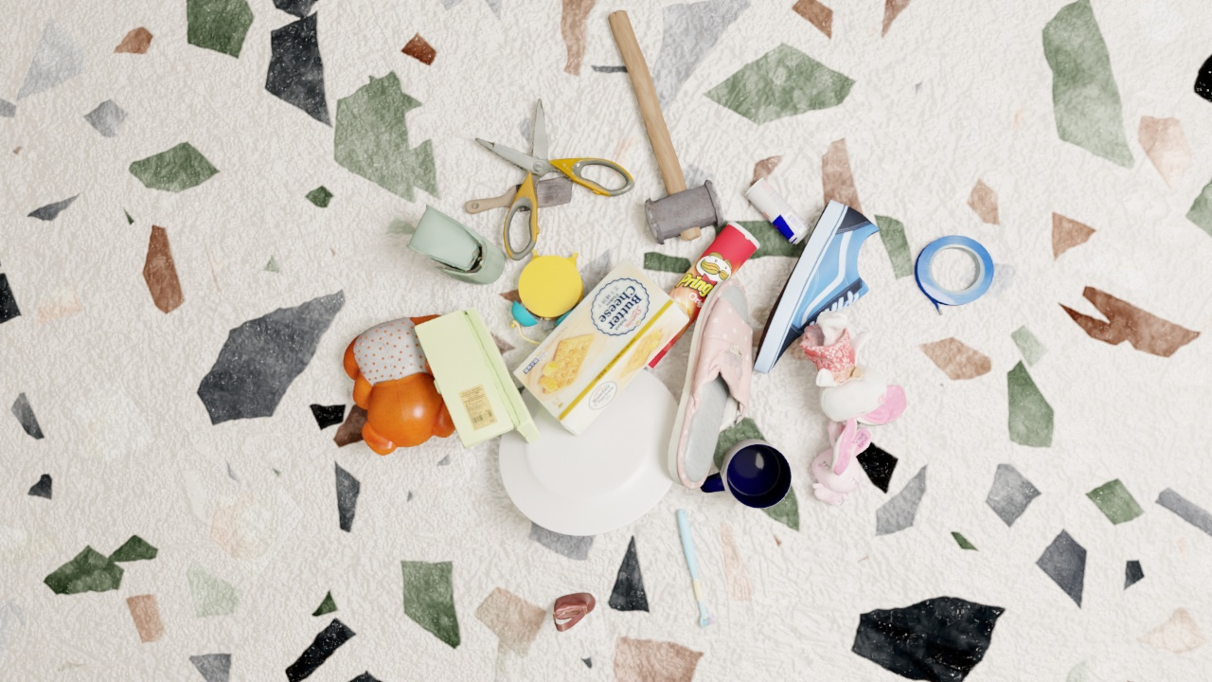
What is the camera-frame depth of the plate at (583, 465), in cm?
109.6
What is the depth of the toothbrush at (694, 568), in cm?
113.3
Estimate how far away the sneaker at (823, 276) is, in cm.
110.1
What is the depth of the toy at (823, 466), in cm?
110.7
